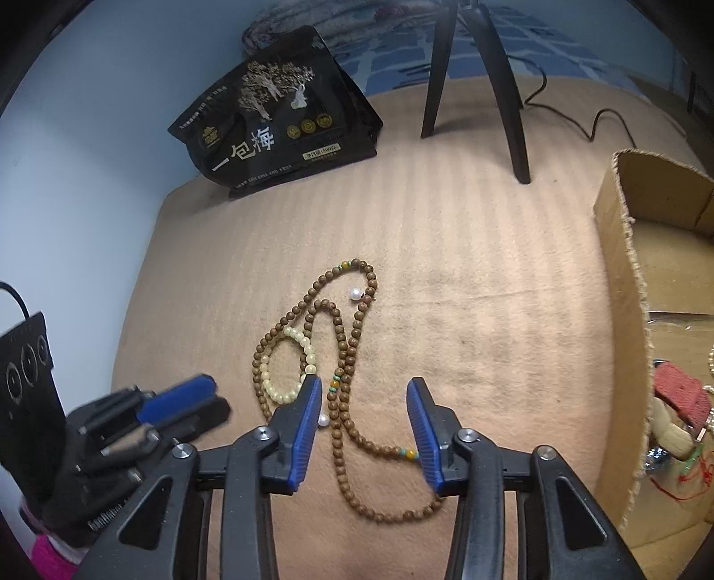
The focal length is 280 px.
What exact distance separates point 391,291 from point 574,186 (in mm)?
182

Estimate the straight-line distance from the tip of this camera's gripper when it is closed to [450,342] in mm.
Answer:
67

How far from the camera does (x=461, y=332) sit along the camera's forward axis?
16.2 cm

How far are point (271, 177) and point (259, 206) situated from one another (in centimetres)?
4.1

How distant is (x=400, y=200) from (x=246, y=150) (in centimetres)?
21.2

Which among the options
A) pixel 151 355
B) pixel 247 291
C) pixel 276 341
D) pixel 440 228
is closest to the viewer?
pixel 440 228

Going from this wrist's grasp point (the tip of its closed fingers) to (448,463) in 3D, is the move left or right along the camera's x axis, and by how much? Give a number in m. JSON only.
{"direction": "right", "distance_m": 0.025}

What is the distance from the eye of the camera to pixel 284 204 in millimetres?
286

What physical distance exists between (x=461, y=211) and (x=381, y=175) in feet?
0.302

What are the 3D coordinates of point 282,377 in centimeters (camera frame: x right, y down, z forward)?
(-6.0, 5.3, 20.5)

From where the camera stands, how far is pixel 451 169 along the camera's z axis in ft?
0.692

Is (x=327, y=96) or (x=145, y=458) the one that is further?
(x=327, y=96)

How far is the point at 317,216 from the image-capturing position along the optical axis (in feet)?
0.837

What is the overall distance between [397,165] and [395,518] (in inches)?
11.35

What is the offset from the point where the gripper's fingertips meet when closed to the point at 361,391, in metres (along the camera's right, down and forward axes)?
(0.001, 0.017, 0.046)

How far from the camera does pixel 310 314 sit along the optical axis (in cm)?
21.2

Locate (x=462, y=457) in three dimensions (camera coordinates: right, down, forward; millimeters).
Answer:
(31, 44, 69)

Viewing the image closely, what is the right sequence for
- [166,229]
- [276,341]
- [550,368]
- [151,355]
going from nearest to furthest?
[550,368] → [276,341] → [151,355] → [166,229]

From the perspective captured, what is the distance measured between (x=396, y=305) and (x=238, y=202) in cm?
28.7

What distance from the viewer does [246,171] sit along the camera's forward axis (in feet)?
1.003

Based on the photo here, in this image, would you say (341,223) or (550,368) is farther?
(341,223)

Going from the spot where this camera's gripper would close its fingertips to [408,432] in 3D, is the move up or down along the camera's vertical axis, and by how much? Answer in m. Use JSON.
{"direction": "down", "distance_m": 0.038}

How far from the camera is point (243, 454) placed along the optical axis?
0.214 ft

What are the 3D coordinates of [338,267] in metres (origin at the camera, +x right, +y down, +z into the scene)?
(-0.016, -0.033, 0.215)

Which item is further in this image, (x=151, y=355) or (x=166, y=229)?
(x=166, y=229)

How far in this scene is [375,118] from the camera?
255 millimetres

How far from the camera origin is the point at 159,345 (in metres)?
0.307
